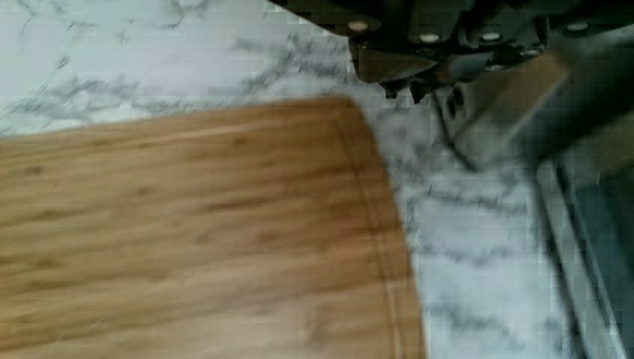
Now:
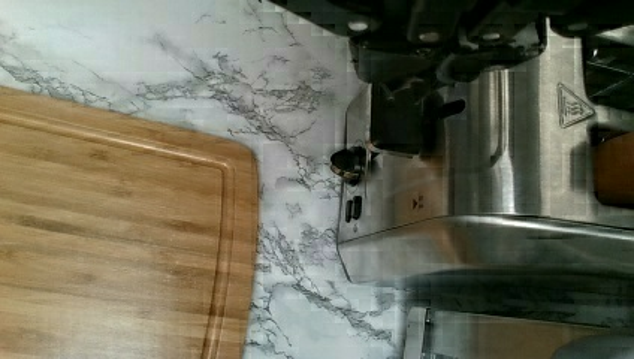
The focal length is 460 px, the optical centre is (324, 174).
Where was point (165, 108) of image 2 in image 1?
[269, 92]
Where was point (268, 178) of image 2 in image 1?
[370, 115]
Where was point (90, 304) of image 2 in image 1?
[279, 253]
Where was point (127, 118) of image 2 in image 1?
[245, 110]
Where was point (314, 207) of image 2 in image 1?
[418, 125]
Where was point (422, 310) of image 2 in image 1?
[550, 164]
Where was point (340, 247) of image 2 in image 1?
[454, 144]
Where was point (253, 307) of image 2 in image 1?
[401, 221]
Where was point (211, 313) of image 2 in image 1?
[372, 232]
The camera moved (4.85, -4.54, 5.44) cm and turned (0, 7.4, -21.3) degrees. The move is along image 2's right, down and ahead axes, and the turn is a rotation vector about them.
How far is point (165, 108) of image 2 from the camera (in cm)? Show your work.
In image 1: (269, 92)
Lens distortion: small
With the camera's turn undone = (269, 92) rotated by (0, -7.4, 21.3) degrees = (243, 65)
Shift in x = 243 - 165 = 78 px
Pixels from centre = 243 - 324 = -81 px
Depth = (focal length × move right - pixels from centre × move ahead) / shift = (460 × 4.85 - (-81) × 5.44) / 78 = (2231 - (-440.64)) / 78 = 2671.64 / 78 = 34.3 cm
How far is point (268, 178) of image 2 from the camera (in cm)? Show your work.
In image 1: (370, 115)
Lens distortion: small
With the camera's turn undone = (370, 115) rotated by (0, -7.4, 21.3) degrees = (330, 125)
Shift in x = 330 - 268 = 62 px
Pixels from centre = 330 - 324 = 6 px
Depth = (focal length × move right - pixels from centre × move ahead) / shift = (460 × 4.85 - 6 × 5.44) / 62 = (2231 - 32.64) / 62 = 2198.36 / 62 = 35.5 cm
